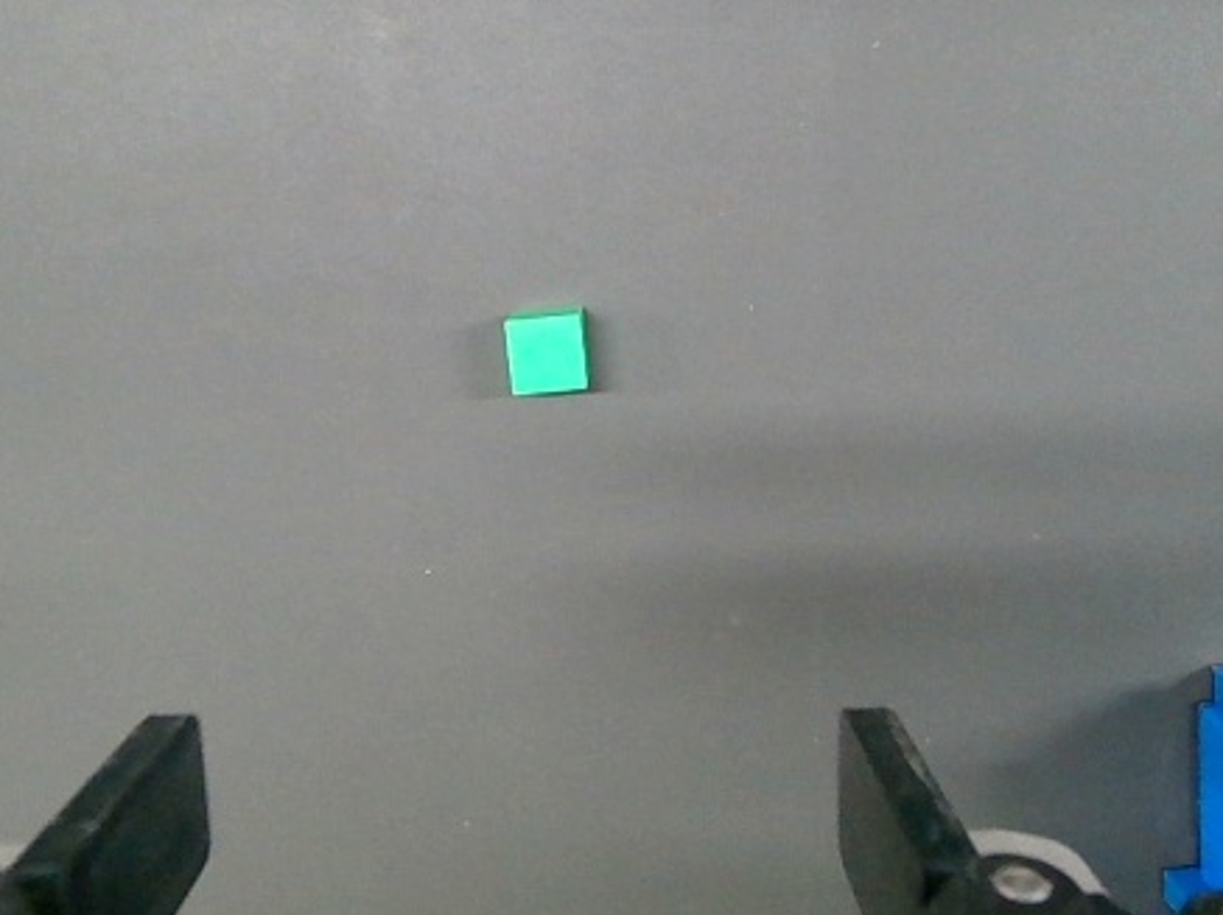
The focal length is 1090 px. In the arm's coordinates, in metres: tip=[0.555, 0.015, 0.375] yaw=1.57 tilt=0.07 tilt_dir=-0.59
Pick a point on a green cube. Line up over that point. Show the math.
Green cube: at (544, 345)
Going straight down, the gripper lands at: (602, 389)
Offset right in the image ≈ -0.026 m
Offset up in the image ≈ 0.024 m
Image right, in the arm's axes = (cos(yaw), sin(yaw)) = (cos(1.57), sin(1.57)) = (0.001, 1.000)
Image up, in the arm's axes = (-sin(yaw), cos(yaw)) = (-1.000, 0.001)
Move = offset right × image right + offset up × image up = -0.026 × (0.001, 1.000) + 0.024 × (-1.000, 0.001) = (-0.024, -0.026) m
New position = tip + move = (0.555, 0.015) + (-0.024, -0.026) = (0.531, -0.011) m
Length of the move = √((-0.024)² + (-0.026)²) = 0.035 m
Lined up already (within 0.02 m)? 0.035 ≥ 0.02, so no
